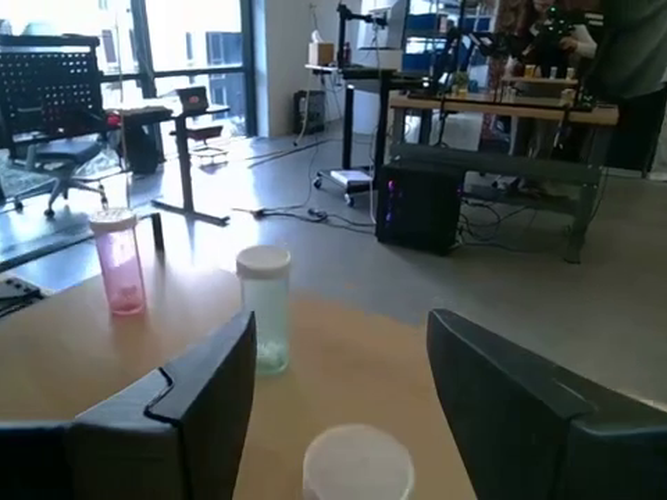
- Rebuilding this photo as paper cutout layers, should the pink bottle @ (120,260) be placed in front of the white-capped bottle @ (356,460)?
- No.
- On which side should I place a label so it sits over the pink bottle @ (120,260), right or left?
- Left.
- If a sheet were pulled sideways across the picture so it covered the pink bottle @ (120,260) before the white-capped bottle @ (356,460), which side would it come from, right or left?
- Left.
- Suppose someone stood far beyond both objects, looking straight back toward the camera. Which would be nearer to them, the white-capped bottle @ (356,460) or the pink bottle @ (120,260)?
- The pink bottle.
